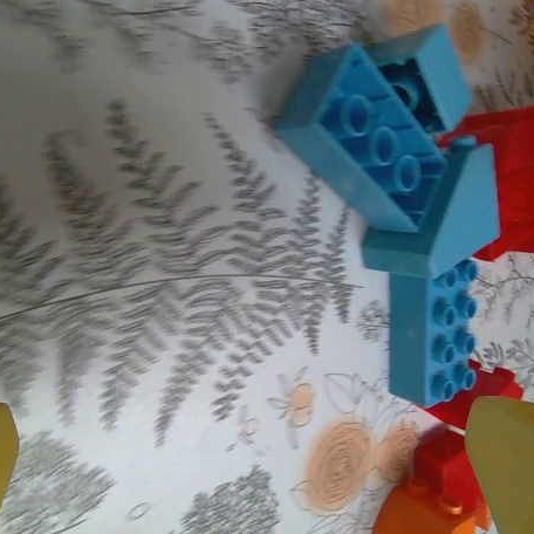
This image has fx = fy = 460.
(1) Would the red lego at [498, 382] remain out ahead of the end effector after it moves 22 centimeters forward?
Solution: No
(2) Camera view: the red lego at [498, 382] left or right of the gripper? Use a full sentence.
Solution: Relative to the gripper, the red lego at [498, 382] is on the right.
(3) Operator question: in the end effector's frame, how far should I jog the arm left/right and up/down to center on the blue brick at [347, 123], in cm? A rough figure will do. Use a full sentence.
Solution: The alignment correction needed for the blue brick at [347, 123] in the end effector's frame is 3 centimeters to the right and 5 centimeters up.
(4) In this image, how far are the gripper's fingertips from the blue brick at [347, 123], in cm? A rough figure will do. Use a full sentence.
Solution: The gap from the gripper tips to the blue brick at [347, 123] is around 10 centimeters.
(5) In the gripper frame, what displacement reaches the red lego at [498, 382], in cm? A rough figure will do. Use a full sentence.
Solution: The hand-frame displacement from the fingertips to the red lego at [498, 382] is 12 centimeters to the right, 7 centimeters down and 9 centimeters forward.
